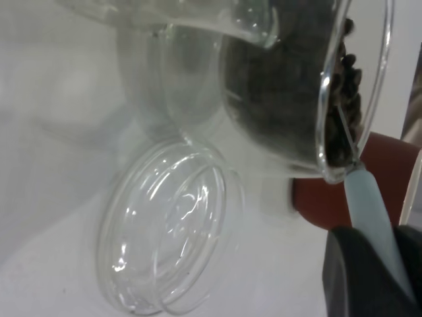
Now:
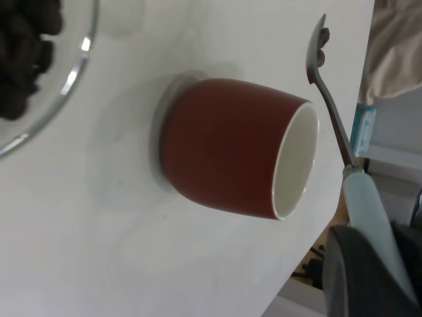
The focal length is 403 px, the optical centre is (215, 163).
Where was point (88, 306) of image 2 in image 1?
[239, 303]
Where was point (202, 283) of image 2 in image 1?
[292, 307]
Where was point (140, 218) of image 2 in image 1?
[274, 235]
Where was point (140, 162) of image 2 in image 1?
[282, 189]
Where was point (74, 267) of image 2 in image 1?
[240, 267]
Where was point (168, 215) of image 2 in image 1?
[286, 238]
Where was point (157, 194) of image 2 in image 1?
[285, 218]
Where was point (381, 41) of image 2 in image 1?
[412, 110]
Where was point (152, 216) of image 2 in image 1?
[279, 236]
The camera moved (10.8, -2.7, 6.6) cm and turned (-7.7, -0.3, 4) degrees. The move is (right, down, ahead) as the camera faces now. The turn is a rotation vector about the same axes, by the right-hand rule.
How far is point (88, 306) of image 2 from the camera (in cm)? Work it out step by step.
Match in image 1: (239, 303)
Lens distortion: small
Corrected for the turn = (239, 303) rotated by (7.7, 0.3, -4) degrees = (248, 243)
Parallax in x = 248 − 88 = 160 px
Pixels from centre = 248 − 215 = 33 px
Depth = (focal length × move right − pixels from centre × move ahead) / parallax = (403 × 10.8 − 33 × 6.6) / 160 = (4352.4 − 217.8) / 160 = 4134.6 / 160 = 25.8 cm
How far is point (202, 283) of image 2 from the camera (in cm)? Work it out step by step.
Match in image 1: (292, 307)
Lens distortion: small
Corrected for the turn = (292, 307) rotated by (7.7, 0.3, -4) degrees = (299, 243)
Parallax in x = 299 − 202 = 97 px
Pixels from centre = 299 − 215 = 84 px
Depth = (focal length × move right − pixels from centre × move ahead) / parallax = (403 × 10.8 − 84 × 6.6) / 97 = (4352.4 − 554.4) / 97 = 3798 / 97 = 39.2 cm
